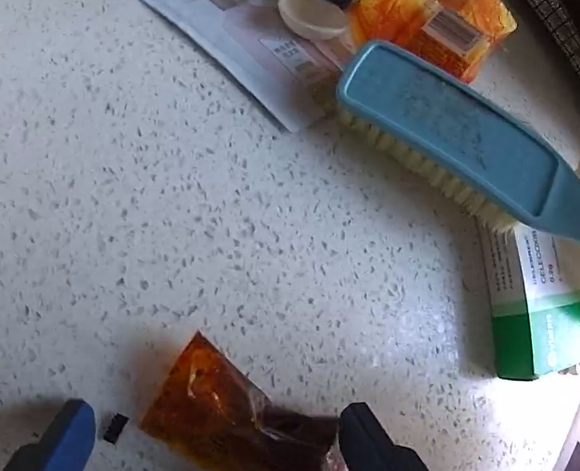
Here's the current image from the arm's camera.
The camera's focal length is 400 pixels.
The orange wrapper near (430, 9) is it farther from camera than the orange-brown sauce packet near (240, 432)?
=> yes
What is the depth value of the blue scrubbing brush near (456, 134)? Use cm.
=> The depth is 13.5 centimetres.
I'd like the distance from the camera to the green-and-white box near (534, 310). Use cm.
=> I'd say 14.3 centimetres.
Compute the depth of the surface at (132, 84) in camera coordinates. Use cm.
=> It's roughly 13.9 centimetres from the lens.
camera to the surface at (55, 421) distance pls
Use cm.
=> About 8.3 centimetres.
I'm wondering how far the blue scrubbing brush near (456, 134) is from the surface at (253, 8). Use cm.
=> Somewhere around 10.6 centimetres.
